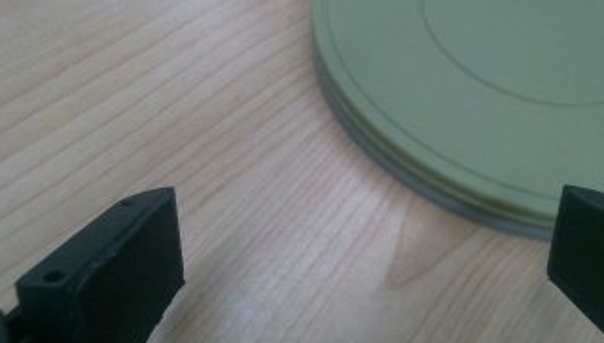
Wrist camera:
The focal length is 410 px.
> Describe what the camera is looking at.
The camera looks down at a pale surface with wood grain. A flat, round green object is partly in view, and dark parts of the gripper show at the lower edges. Nothing is being held.
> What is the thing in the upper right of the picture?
A flat, round green object, like a lid
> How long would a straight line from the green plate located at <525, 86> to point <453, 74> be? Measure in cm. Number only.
2.3
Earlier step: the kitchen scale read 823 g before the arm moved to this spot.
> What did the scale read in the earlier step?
The scale read 823 g.
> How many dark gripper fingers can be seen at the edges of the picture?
There are two gripper fingers in view.
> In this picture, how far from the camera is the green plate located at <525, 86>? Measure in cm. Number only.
13.2
